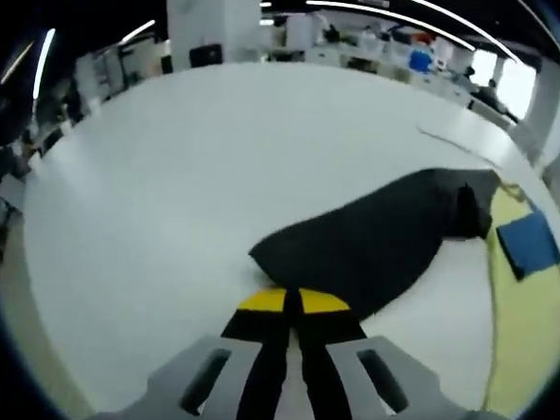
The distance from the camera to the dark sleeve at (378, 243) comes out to 14.2 centimetres.
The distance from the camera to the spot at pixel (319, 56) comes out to 170.5 centimetres.
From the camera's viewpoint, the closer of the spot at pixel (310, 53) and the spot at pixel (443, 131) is the spot at pixel (443, 131).
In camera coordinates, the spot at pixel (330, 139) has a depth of 28.6 centimetres.
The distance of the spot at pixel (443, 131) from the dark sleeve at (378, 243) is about 46.0 centimetres.
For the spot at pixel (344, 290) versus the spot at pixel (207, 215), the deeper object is the spot at pixel (207, 215).
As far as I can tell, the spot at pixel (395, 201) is 16.9 centimetres from the camera.
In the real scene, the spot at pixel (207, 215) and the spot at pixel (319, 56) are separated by 231.6 centimetres, point to point.
